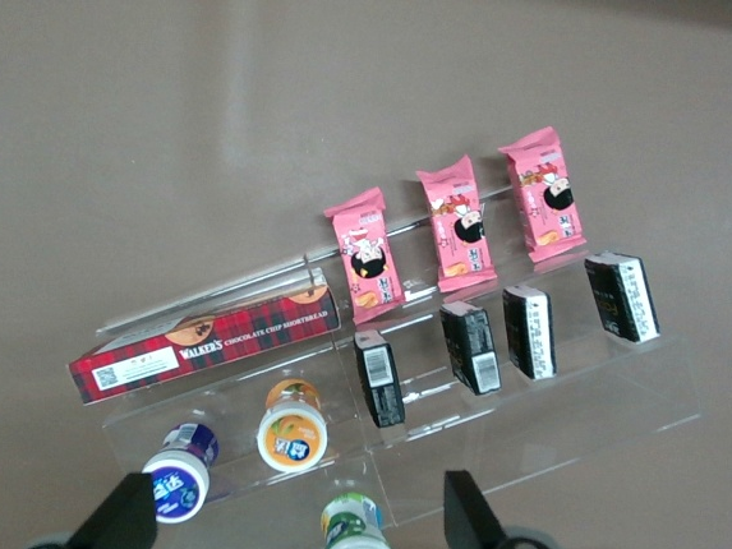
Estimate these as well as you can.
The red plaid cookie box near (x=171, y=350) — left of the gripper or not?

Yes.

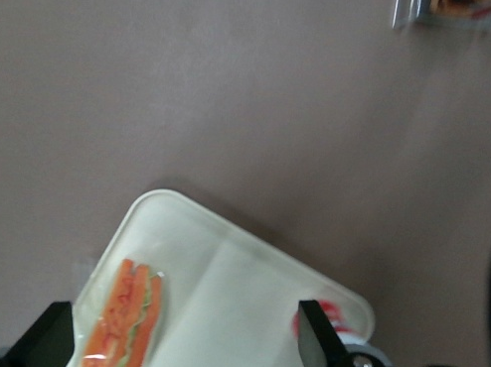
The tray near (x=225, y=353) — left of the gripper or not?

No.

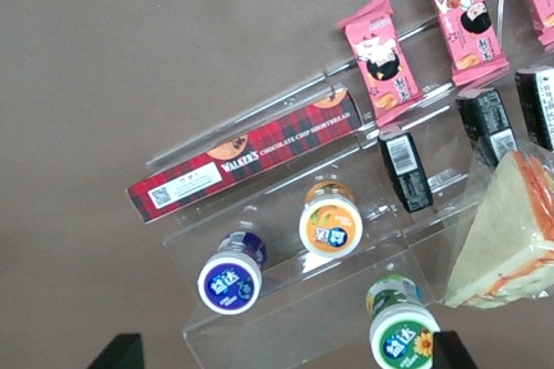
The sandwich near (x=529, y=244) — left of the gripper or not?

No.

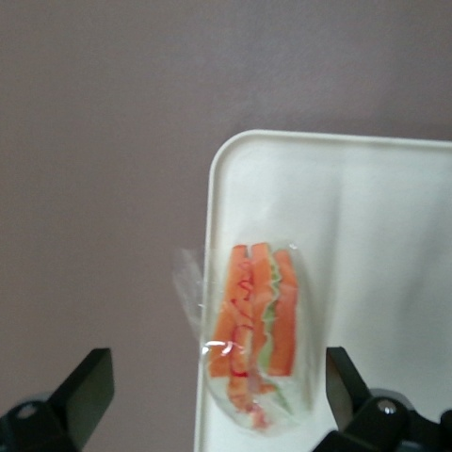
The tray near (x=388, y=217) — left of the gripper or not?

No.

